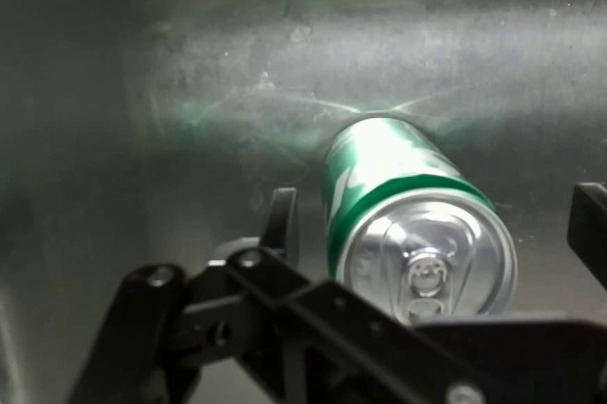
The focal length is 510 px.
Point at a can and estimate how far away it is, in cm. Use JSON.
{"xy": [421, 252], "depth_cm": 15.1}
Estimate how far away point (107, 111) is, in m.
0.198
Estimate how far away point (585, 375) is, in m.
0.084
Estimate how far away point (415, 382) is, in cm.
7.3
